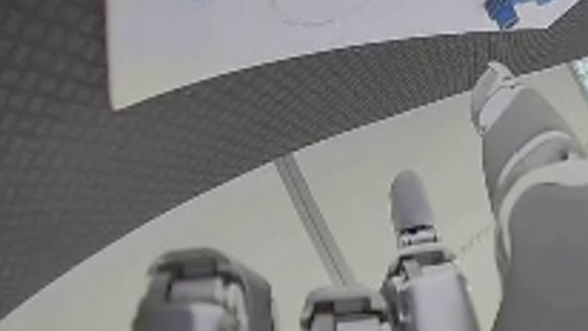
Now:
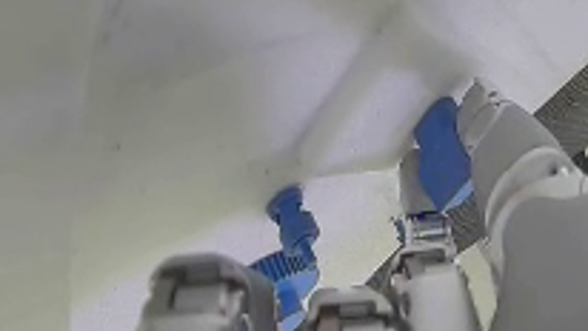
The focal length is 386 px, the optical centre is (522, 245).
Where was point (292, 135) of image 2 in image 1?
out of view
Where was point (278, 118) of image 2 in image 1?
out of view
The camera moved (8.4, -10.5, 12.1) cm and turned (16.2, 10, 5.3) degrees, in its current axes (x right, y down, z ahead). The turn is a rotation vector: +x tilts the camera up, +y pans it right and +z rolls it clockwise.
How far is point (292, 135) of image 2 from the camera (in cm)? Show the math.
Match in image 1: out of view, so can't triangulate
Estimated depth ≈ 9.7 cm
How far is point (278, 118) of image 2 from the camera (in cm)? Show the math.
Match in image 1: out of view, so can't triangulate
Estimated depth ≈ 8.7 cm
